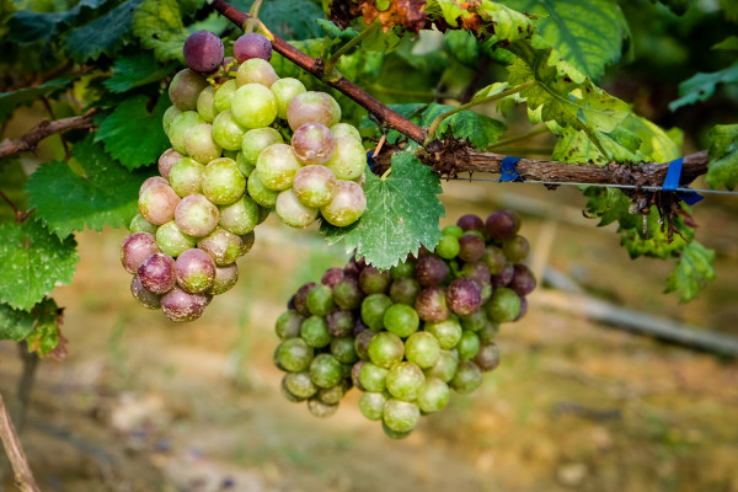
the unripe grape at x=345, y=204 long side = 2.2 cm
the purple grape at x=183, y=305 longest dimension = 2.2 cm
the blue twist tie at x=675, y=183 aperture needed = 0.9 cm
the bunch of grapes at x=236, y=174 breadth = 9.7 cm
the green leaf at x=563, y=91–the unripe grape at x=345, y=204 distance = 12.0 cm
